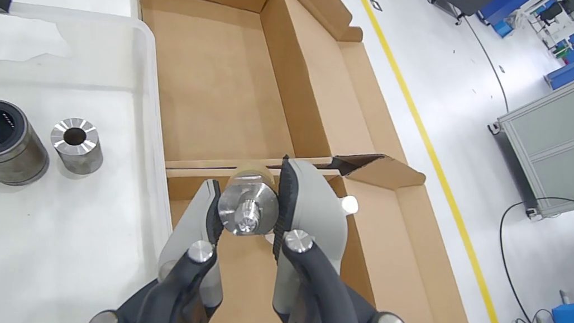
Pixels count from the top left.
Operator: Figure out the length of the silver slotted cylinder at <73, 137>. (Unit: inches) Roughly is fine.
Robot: That's around 2 inches.
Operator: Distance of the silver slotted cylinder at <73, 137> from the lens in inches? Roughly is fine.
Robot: Close to 10 inches.
